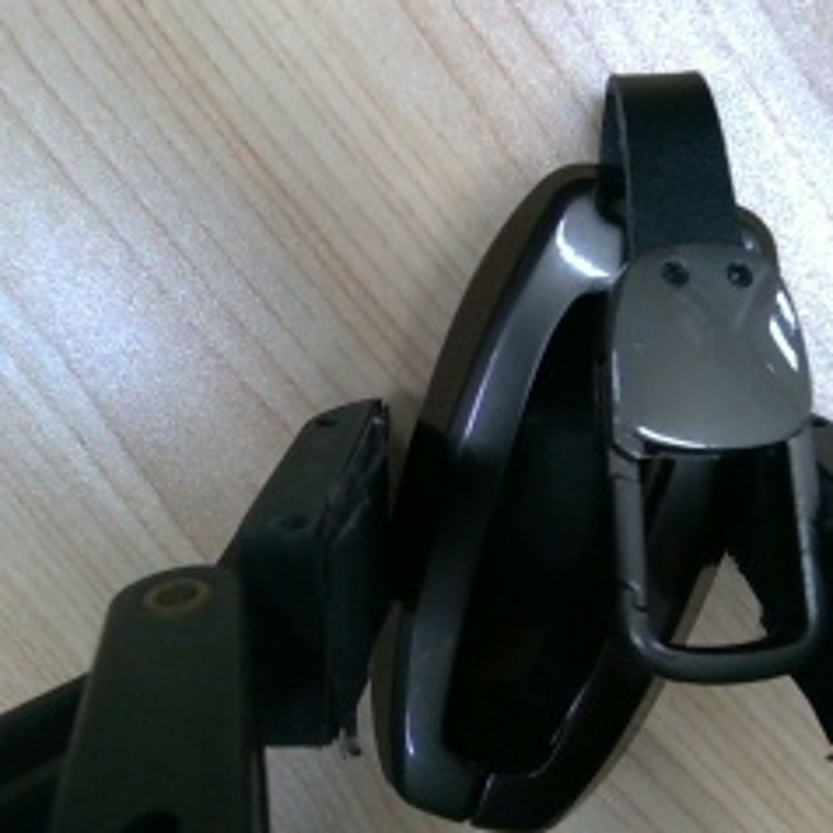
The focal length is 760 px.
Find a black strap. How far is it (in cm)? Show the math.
Position in the image: (663, 155)
Endpoints: (602, 173), (726, 151)
Size in pixels = √((726 − 602)² + (173 − 151)²) = 126 px
Actual size ≈ 1.2 cm
Depth = focal length × actual size ÷ size in pixels = 760 × 1.2 ÷ 126 = 7.2 cm
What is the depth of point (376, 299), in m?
0.105
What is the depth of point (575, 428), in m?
0.082
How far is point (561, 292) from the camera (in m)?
0.078
